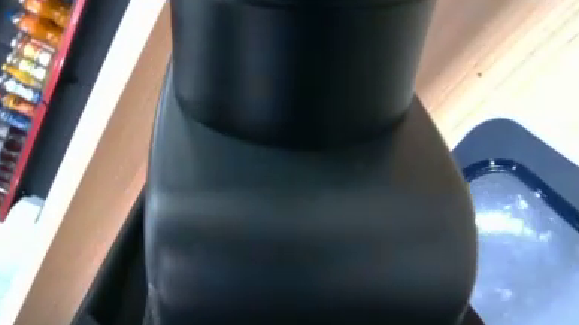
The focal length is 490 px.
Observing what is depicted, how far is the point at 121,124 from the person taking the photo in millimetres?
330

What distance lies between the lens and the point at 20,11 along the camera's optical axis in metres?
1.740

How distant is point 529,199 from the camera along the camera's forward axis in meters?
0.139

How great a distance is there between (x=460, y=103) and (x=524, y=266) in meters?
0.172

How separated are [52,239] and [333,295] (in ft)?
1.333

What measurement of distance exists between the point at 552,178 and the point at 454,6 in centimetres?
22.3

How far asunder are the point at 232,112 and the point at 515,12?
0.264 m

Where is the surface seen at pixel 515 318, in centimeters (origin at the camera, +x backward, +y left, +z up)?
(-12.9, -5.6, -3.9)

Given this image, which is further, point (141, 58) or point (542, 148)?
point (141, 58)

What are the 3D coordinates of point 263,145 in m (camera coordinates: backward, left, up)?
(-0.061, 0.003, 0.002)

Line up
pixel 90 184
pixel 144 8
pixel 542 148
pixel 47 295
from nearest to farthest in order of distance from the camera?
pixel 542 148 < pixel 144 8 < pixel 90 184 < pixel 47 295

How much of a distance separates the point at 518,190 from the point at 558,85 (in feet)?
0.391

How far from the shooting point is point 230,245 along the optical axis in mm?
54

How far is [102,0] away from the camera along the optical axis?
1.848 meters

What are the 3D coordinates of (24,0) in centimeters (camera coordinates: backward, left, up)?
(-168.8, 94.2, 57.9)

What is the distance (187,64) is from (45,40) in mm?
1956

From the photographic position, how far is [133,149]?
1.159ft

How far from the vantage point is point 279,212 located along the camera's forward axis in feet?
0.182

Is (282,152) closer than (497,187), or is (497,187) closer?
(282,152)

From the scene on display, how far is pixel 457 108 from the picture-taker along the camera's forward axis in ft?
0.950

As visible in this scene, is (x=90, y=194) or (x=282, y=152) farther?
(x=90, y=194)

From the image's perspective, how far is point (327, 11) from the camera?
5.5 centimetres

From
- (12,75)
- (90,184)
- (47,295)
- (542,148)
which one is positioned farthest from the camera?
(12,75)
